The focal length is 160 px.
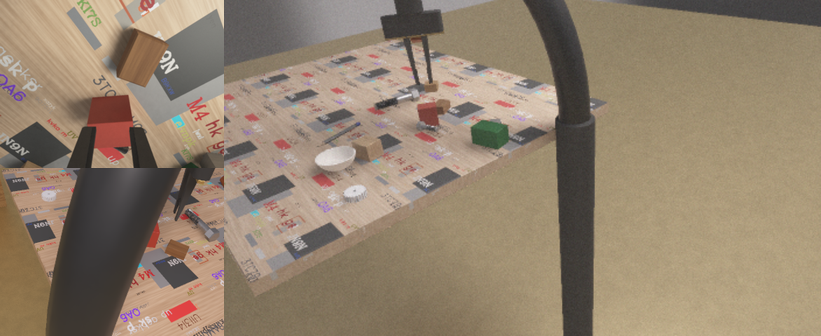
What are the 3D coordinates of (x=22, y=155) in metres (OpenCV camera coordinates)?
(-0.135, 0.109, 0.243)

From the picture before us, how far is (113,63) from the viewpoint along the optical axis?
174 millimetres

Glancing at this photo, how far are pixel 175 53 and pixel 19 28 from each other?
15.9 cm

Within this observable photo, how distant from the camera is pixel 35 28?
0.516 ft

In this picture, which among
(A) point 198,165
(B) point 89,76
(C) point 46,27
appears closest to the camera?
(C) point 46,27

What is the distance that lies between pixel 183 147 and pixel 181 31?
0.552ft

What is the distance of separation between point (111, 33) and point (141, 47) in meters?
0.037

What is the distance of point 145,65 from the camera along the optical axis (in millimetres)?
151

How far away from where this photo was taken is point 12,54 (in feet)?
0.555

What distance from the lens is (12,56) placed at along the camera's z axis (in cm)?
17.0

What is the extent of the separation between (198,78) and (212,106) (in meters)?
0.048

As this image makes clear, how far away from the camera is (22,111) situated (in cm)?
20.4

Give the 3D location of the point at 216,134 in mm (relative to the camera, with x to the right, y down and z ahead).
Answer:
(145, 71, 223)

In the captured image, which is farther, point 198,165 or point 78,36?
point 198,165

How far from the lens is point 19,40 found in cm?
16.2

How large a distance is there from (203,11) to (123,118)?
12.6 centimetres

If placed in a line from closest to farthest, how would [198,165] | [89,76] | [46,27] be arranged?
[46,27], [89,76], [198,165]

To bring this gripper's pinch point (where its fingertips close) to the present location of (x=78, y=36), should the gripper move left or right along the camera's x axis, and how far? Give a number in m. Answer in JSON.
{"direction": "left", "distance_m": 0.034}

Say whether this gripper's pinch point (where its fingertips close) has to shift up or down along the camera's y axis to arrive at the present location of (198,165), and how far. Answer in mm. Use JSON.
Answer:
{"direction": "down", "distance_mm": 98}

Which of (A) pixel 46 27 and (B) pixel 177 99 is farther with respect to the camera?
(B) pixel 177 99

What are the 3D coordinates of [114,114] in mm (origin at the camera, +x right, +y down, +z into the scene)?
(3, 31, 161)

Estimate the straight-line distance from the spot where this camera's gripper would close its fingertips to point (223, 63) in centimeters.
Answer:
14.7

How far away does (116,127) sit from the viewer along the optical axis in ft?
0.505

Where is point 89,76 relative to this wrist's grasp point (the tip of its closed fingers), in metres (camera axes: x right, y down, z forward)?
(-0.026, -0.038, 0.075)

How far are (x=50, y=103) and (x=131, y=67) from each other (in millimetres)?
113

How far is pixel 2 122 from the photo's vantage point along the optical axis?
0.213 metres
